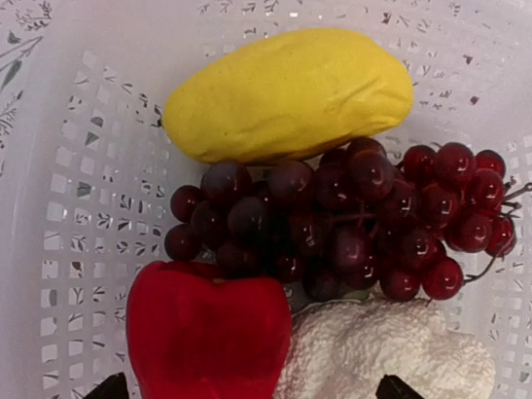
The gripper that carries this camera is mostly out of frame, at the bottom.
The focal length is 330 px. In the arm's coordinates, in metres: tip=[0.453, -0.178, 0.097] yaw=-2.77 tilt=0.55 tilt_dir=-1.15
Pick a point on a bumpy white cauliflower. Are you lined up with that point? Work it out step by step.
Bumpy white cauliflower: at (350, 359)
Where the gripper would land: (254, 370)
Error right in the picture ≈ 0.039 m
Error up in the picture ≈ 0.002 m
Picture right, in the arm's axes = (cos(yaw), sin(yaw)) = (cos(-2.77), sin(-2.77)) = (-0.932, -0.363)
Picture up, in the arm's axes = (-sin(yaw), cos(yaw)) = (0.363, -0.932)
Move = error right · picture right + error up · picture up = 0.039 · (-0.932, -0.363) + 0.002 · (0.363, -0.932) = (-0.036, -0.016) m
Target = tip + move = (0.453, -0.178) + (-0.036, -0.016) = (0.417, -0.194) m
Length of the move = √((-0.036)² + (-0.016)²) = 0.039 m
Lined up (within 0.02 m)? 0.039 ≥ 0.02, so no
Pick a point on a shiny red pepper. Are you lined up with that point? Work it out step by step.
Shiny red pepper: at (207, 350)
Where the gripper would land: (254, 370)
Error right in the picture ≈ -0.017 m
Error up in the picture ≈ 0.009 m
Picture right, in the arm's axes = (cos(yaw), sin(yaw)) = (cos(-2.77), sin(-2.77)) = (-0.932, -0.363)
Picture up, in the arm's axes = (-sin(yaw), cos(yaw)) = (0.363, -0.932)
Move = error right · picture right + error up · picture up = -0.017 · (-0.932, -0.363) + 0.009 · (0.363, -0.932) = (0.019, -0.002) m
Target = tip + move = (0.453, -0.178) + (0.019, -0.002) = (0.472, -0.180) m
Length of the move = √(0.019² + (-0.002)²) = 0.019 m
Lined up (within 0.02 m)? 0.019 < 0.02, so yes
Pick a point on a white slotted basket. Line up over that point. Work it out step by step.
White slotted basket: at (61, 243)
Where the gripper would land: (254, 370)
Error right in the picture ≈ -0.071 m
Error up in the picture ≈ 0.047 m
Picture right, in the arm's axes = (cos(yaw), sin(yaw)) = (cos(-2.77), sin(-2.77)) = (-0.932, -0.363)
Picture up, in the arm's axes = (-sin(yaw), cos(yaw)) = (0.363, -0.932)
Move = error right · picture right + error up · picture up = -0.071 · (-0.932, -0.363) + 0.047 · (0.363, -0.932) = (0.083, -0.018) m
Target = tip + move = (0.453, -0.178) + (0.083, -0.018) = (0.536, -0.196) m
Length of the move = √(0.083² + (-0.018)²) = 0.085 m
Already lined up (within 0.02 m)? 0.085 ≥ 0.02, so no
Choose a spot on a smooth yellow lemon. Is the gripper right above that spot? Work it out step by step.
Smooth yellow lemon: at (284, 91)
Where the gripper would land: (254, 370)
Error right in the picture ≈ 0.012 m
Error up in the picture ≈ 0.108 m
Picture right, in the arm's axes = (cos(yaw), sin(yaw)) = (cos(-2.77), sin(-2.77)) = (-0.932, -0.363)
Picture up, in the arm's axes = (-sin(yaw), cos(yaw)) = (0.363, -0.932)
Move = error right · picture right + error up · picture up = 0.012 · (-0.932, -0.363) + 0.108 · (0.363, -0.932) = (0.028, -0.105) m
Target = tip + move = (0.453, -0.178) + (0.028, -0.105) = (0.481, -0.283) m
Length of the move = √(0.028² + (-0.105)²) = 0.109 m
Lined up (within 0.02 m)? 0.109 ≥ 0.02, so no
